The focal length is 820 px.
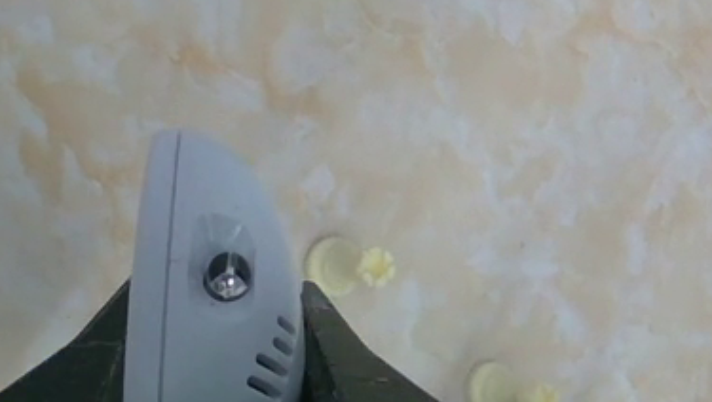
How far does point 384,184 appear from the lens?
14.12 inches

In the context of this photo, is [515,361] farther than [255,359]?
Yes

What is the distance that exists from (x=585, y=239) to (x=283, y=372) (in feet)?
1.11

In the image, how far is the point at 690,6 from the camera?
1.532 ft

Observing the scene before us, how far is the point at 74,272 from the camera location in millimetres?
287

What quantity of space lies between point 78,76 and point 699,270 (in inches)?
13.02

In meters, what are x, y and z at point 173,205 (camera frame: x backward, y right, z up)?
(-0.097, -0.022, -0.001)

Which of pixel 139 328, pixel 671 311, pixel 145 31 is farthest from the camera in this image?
pixel 671 311

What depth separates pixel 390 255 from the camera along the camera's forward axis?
35.7 cm

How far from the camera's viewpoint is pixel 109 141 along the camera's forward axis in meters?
0.30

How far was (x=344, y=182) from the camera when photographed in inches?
13.73

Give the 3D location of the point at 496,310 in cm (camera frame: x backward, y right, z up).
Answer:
(-38.6, 6.1, -4.9)

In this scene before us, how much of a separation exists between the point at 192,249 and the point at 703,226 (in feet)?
1.36

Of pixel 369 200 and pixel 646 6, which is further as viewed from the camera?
pixel 646 6

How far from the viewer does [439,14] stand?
0.38 m

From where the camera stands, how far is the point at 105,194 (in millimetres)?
295

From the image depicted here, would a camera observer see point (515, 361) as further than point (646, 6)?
No

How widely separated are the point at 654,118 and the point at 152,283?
0.40m

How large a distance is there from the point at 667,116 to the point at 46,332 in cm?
33.0

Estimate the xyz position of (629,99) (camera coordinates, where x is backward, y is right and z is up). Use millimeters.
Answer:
(-438, 134, 51)

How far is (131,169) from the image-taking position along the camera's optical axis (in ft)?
0.99

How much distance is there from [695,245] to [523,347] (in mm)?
124

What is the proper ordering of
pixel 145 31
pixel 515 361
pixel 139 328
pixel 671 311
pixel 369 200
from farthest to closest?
pixel 671 311
pixel 515 361
pixel 369 200
pixel 145 31
pixel 139 328
